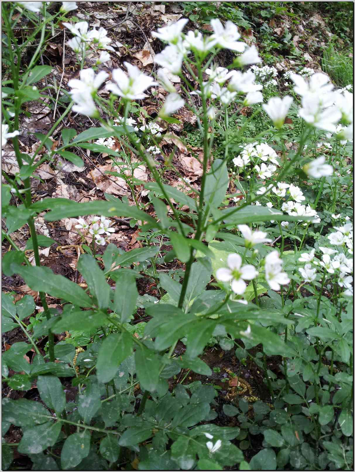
distance from the broad green leaf seen at (96, 210) to the lanceolate leaf seen at (54, 285) (inches) ... 1.9
closer one (pixel (352, 133), pixel (346, 395)) ... pixel (352, 133)
viewer distance to the lanceolate leaf seen at (54, 285) (inches) ... 8.2
depth of the broad green leaf seen at (96, 210) (inches) ... 7.3
sensor-to-pixel (193, 43) distance (inches) ... 7.5
pixel (172, 333) distance from viewpoint (inches) ... 7.4
